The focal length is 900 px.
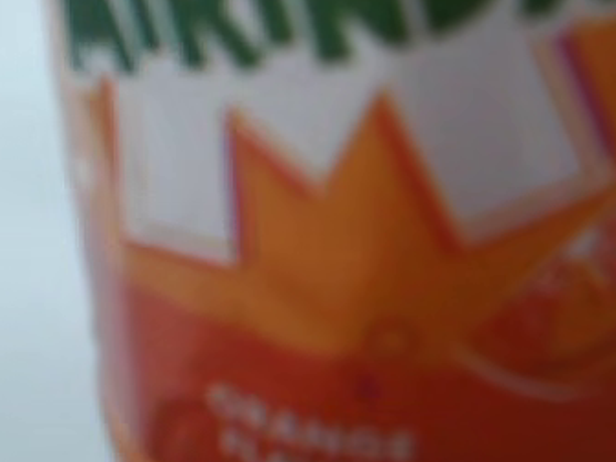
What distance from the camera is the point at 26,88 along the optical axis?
44.9 centimetres

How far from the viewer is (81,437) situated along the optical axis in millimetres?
247

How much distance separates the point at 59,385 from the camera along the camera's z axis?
0.26 metres

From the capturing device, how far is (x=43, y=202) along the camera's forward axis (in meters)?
0.35

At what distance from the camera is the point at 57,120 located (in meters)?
0.42

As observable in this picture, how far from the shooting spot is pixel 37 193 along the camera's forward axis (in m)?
0.36

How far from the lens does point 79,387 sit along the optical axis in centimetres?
26.4

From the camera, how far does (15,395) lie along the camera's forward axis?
0.26 m

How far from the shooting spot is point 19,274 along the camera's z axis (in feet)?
1.02
